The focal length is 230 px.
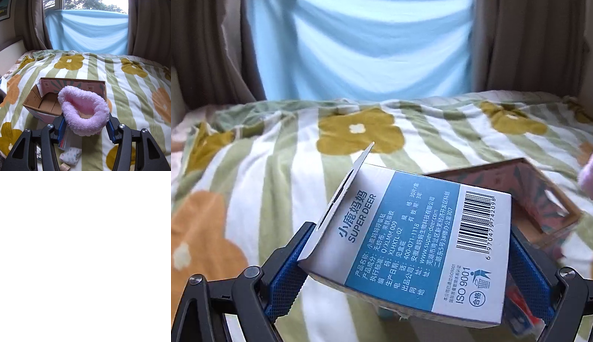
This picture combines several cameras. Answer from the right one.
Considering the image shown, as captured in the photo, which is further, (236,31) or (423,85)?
(423,85)

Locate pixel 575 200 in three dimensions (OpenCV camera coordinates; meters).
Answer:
(0.442, 0.075, 0.389)

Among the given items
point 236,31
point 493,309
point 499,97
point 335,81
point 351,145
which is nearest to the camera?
point 493,309

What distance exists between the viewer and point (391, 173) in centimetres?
11.5

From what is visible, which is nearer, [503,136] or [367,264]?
[367,264]

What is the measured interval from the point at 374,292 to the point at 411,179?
0.188 feet

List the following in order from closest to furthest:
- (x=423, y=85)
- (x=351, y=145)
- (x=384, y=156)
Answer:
(x=384, y=156), (x=351, y=145), (x=423, y=85)

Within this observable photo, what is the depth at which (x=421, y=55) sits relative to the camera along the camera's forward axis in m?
1.01

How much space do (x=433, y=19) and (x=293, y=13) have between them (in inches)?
26.23

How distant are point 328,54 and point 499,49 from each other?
80.6cm

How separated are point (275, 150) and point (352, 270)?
0.54 m

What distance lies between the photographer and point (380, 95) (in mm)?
1101

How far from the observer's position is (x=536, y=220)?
0.35m

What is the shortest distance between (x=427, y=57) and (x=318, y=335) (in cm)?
114.8

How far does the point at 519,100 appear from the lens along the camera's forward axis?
86.2 cm

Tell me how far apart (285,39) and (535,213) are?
1.12 metres

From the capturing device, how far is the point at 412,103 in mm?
784

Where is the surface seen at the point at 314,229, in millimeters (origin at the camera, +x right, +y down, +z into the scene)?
(-29, 25, 94)

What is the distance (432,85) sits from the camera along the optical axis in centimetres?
111.0

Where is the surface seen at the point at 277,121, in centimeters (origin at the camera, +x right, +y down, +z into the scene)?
(-32.9, -14.8, 65.7)

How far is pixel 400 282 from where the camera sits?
0.262 ft

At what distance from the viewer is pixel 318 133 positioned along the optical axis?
0.66m

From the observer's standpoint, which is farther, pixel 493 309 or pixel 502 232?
pixel 502 232
